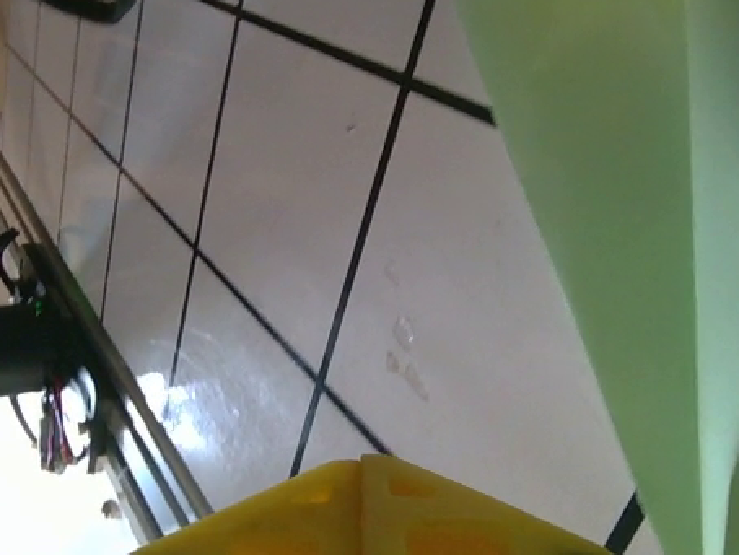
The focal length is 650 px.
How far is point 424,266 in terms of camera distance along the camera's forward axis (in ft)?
0.568

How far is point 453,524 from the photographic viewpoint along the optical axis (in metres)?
0.072

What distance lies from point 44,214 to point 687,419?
0.466m

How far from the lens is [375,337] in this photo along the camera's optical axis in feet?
0.624

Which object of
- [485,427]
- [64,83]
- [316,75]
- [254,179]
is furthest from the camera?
[64,83]

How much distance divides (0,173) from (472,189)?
22.26 inches

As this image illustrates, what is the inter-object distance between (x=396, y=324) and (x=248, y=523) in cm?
11.4

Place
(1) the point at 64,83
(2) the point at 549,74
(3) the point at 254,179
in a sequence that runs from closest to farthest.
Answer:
(2) the point at 549,74 → (3) the point at 254,179 → (1) the point at 64,83

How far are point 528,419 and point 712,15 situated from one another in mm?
91

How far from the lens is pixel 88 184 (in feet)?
1.265

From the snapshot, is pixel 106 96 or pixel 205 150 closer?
pixel 205 150

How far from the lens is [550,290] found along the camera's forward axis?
144mm

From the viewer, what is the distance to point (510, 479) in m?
0.156

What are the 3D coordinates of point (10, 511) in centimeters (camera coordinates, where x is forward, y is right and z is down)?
(61.8, -35.1, 22.9)

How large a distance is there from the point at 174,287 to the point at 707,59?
24.1 cm

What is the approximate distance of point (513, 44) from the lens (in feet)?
0.481

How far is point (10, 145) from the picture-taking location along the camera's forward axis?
541 mm

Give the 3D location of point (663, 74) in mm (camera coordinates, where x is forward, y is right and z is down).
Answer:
(122, 56, -39)

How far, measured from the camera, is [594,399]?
138 millimetres

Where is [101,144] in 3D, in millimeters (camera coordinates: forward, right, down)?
(363, -155, -77)

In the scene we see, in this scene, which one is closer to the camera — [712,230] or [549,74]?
[712,230]

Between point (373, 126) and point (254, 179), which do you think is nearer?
point (373, 126)

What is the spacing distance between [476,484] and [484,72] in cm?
10.2
